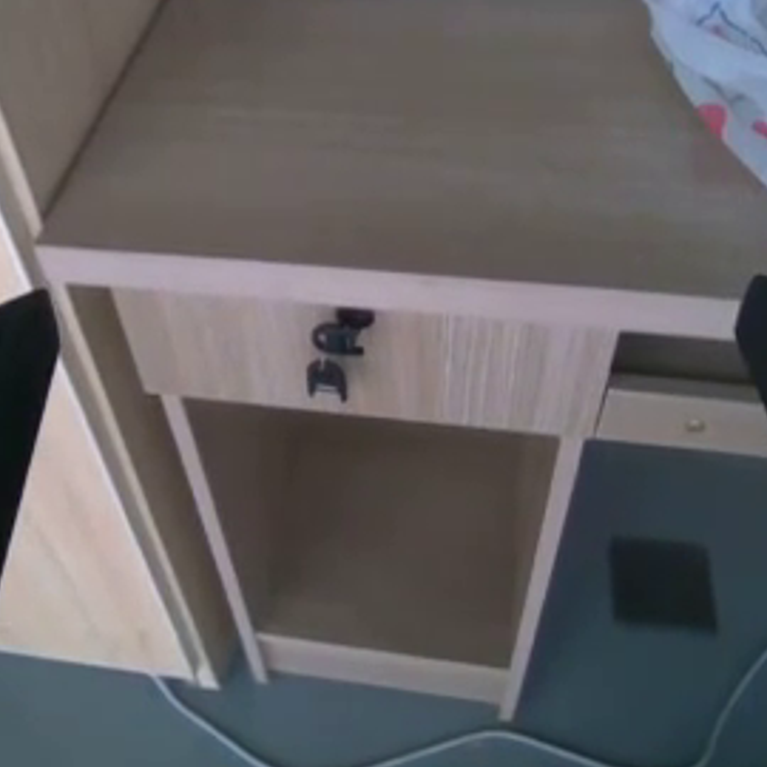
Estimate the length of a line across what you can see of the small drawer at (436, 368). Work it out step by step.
Physical size ≈ 28.3 cm
Endpoints: (130, 338), (602, 385)
Size in the image = √((602 - 130)² + (385 - 338)²) = 474 px
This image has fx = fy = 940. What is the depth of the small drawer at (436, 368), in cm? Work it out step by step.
Distance from the camera = focal length × physical size / size in the image = 940 × 28.3 / 474 = 56.1 cm
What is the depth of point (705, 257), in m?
0.47
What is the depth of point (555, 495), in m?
0.67
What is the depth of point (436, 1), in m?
0.64
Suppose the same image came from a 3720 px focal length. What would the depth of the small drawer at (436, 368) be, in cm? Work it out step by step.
Distance from the camera = focal length × physical size / size in the image = 3720 × 28.3 / 474 = 222.1 cm
